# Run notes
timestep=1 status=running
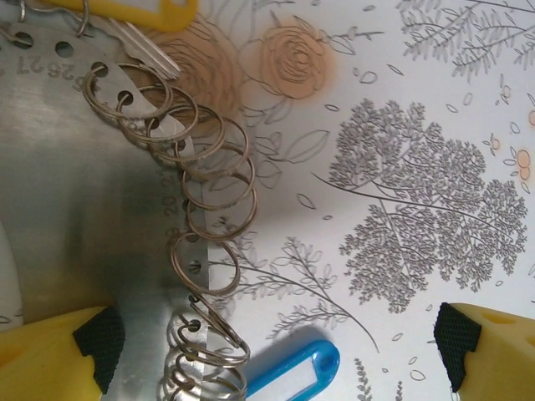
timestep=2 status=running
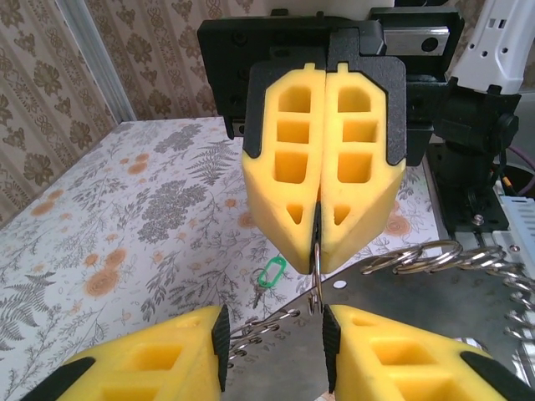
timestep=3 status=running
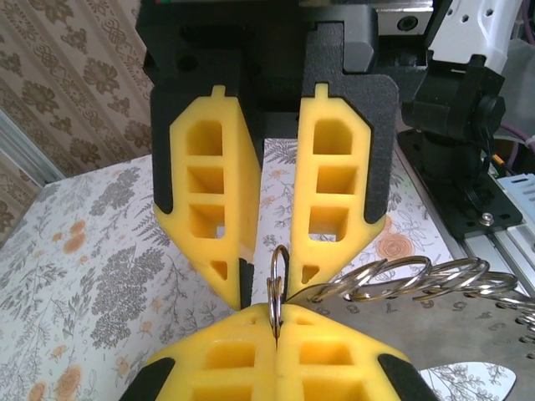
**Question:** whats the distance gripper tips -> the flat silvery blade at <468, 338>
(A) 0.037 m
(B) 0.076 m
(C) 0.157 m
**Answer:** (B) 0.076 m

